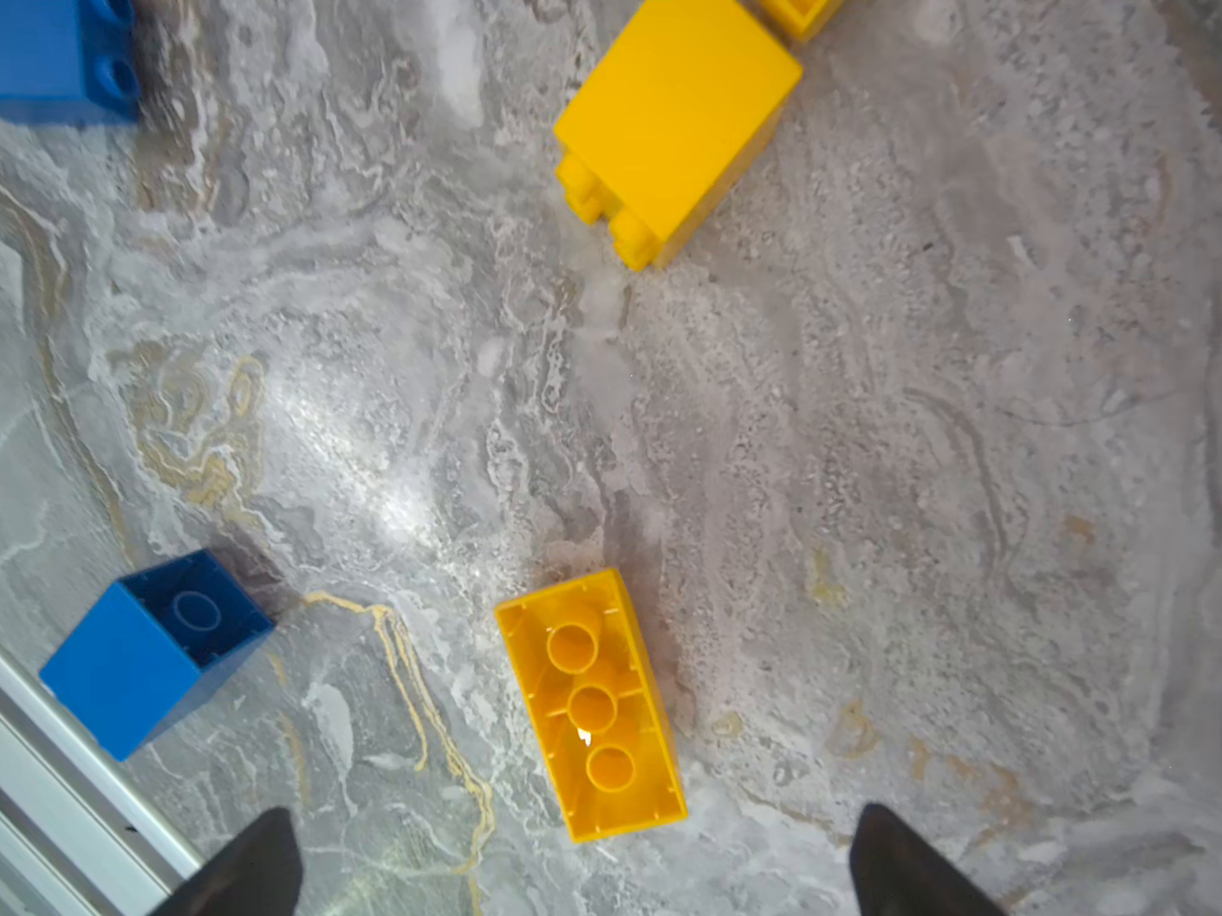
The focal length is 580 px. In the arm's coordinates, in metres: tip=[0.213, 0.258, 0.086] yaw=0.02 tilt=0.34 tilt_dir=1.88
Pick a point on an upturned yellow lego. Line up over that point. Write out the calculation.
Upturned yellow lego: pixel (589, 711)
Going straight down, the gripper lands at: (591, 689)
Error right in the image ≈ 0.000 m
Error up in the image ≈ -0.007 m
Image right, in the arm's axes = (cos(yaw), sin(yaw)) = (cos(0.02), sin(0.02)) = (1.000, 0.020)
Image up, in the arm's axes = (-sin(yaw), cos(yaw)) = (-0.020, 1.000)
Move = error right · image right + error up · image up = 0.000 · (1.000, 0.020) + (-0.007) · (-0.020, 1.000) = (0.000, -0.007) m
Goal = tip + move = (0.213, 0.258) + (0.000, -0.007) = (0.213, 0.251) m
Distance to move = √(0.000² + (-0.007)²) = 0.007 m
Lined up already (within 0.02 m)? 0.007 < 0.02, so yes
